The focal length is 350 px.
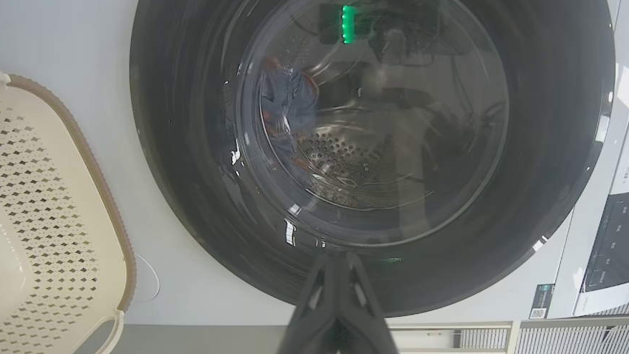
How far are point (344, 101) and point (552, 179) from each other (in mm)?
238

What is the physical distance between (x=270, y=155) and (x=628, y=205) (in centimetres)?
45.1

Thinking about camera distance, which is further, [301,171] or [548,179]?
[301,171]

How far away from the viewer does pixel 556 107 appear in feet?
1.07

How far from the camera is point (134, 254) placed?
48.0 cm

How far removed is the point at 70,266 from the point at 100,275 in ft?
0.14

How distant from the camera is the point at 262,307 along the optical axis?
0.52 meters

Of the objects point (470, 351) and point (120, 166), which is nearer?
point (120, 166)

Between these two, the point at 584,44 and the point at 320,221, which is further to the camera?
the point at 320,221

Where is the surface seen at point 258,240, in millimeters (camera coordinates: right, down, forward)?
(-70, 81, 443)

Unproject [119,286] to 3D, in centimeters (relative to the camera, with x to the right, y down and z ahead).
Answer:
(-25.6, 14.5, 46.5)

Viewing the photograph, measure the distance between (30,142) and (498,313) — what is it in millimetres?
633

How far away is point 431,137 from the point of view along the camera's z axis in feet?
1.33

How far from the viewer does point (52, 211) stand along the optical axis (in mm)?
463

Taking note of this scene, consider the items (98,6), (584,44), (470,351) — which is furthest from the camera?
(470,351)

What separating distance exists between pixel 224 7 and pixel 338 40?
0.372 ft

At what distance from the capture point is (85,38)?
1.339 ft

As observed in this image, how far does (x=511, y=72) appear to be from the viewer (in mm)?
342

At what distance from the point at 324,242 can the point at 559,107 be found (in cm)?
29.8

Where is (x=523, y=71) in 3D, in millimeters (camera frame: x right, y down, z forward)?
(201, -102, 334)

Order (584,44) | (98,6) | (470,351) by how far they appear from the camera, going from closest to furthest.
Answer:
(584,44), (98,6), (470,351)

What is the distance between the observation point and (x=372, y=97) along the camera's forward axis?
40.2cm

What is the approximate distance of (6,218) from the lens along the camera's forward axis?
46.4cm
